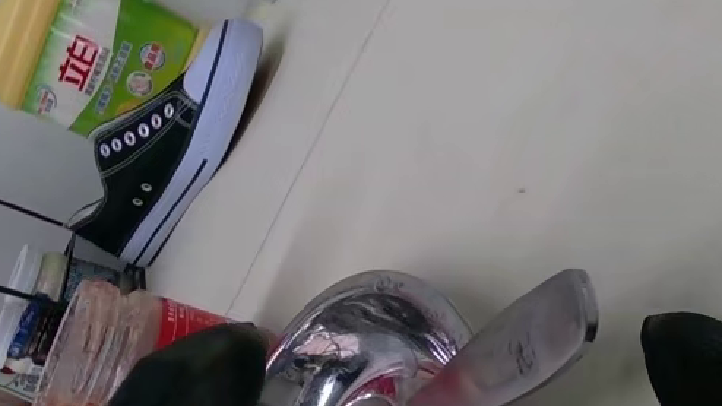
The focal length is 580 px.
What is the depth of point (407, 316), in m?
0.150
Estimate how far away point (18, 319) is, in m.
0.484
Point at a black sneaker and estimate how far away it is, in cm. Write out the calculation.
Pixel: (157, 154)
Edge pixels: (138, 109), (218, 165)
Size in the image = √((218 - 138)² + (165 - 109)²) = 98 px
Actual size ≈ 7.7 cm
Distance = focal length · actual size / size in the image = 580 · 7.7 / 98 = 45.6 cm
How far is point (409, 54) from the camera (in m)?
0.250
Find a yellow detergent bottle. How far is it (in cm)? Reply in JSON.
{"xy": [76, 48], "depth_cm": 48.3}
